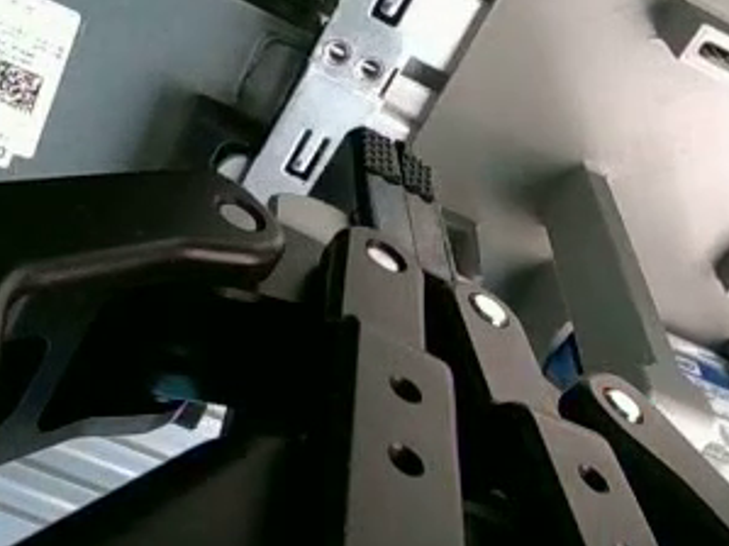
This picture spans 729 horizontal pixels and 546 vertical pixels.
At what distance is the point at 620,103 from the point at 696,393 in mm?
133

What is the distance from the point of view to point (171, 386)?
0.360 feet

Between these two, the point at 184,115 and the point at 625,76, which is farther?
the point at 625,76

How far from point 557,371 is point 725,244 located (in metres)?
0.09

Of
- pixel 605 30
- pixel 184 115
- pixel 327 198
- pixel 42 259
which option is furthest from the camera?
pixel 605 30

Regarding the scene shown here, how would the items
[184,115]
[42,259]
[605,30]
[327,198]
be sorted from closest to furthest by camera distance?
[42,259]
[327,198]
[184,115]
[605,30]

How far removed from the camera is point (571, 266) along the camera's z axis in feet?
1.17

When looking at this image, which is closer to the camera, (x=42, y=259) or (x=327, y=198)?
(x=42, y=259)

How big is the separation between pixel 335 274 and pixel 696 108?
29.5cm

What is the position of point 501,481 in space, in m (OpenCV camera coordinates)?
(0.014, 0.022, 0.104)

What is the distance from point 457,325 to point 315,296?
0.066 ft

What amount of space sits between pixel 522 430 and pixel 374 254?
1.26 inches

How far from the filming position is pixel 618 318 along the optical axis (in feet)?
1.02

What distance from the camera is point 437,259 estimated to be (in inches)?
5.29

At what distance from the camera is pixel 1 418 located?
9.2cm

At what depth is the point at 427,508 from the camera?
0.08 meters

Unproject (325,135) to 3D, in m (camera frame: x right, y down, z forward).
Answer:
(-0.008, -0.028, 0.194)

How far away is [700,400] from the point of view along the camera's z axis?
0.28 m

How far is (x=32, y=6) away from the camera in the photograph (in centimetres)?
19.4

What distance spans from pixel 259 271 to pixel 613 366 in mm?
208

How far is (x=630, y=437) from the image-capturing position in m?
0.12

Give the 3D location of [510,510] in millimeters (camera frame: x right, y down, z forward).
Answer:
(15, 24, 99)

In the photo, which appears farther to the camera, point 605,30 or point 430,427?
point 605,30
